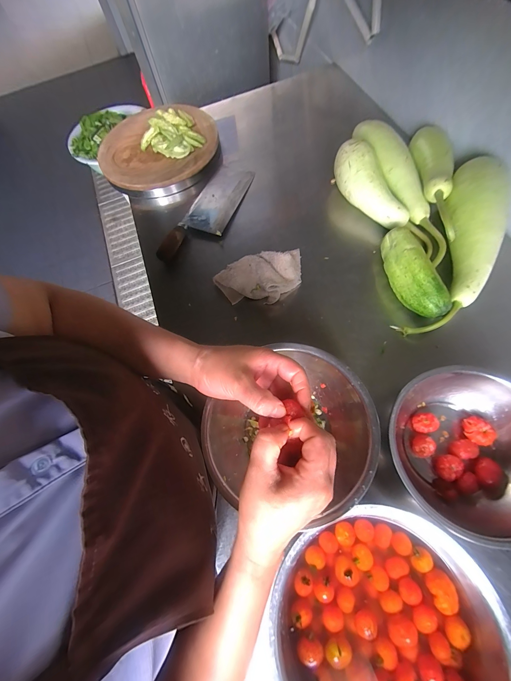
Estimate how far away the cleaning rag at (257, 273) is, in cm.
54.3
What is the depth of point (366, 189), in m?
0.549
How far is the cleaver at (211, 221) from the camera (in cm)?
65.3
